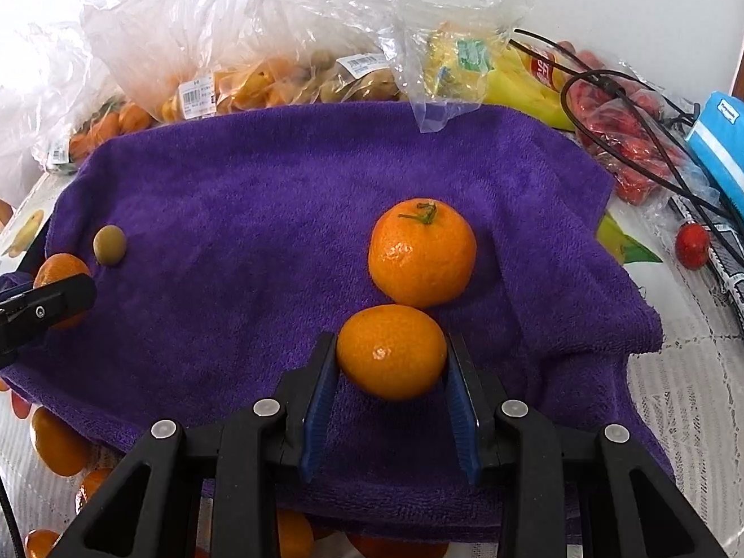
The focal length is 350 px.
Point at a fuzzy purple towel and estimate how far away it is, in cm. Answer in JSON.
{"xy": [244, 218], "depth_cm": 18.8}
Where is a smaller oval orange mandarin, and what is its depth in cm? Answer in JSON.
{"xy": [391, 350], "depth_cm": 10.0}
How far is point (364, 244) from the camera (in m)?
0.171
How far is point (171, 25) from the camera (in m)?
0.185
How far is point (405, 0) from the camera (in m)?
0.180
